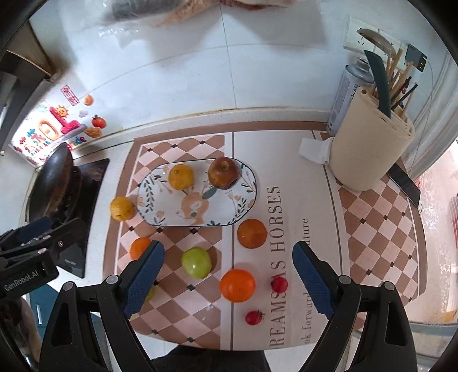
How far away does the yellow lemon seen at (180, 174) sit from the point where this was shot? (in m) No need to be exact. Around 0.37 m
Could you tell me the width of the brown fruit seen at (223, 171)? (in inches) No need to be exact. Around 3 in
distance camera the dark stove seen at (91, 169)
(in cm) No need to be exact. Around 51 cm
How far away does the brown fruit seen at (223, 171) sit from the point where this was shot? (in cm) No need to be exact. Around 35 cm
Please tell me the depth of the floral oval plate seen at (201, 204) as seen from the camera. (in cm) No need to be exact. Around 39 cm
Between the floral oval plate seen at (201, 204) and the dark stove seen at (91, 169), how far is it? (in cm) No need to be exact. Around 48 cm
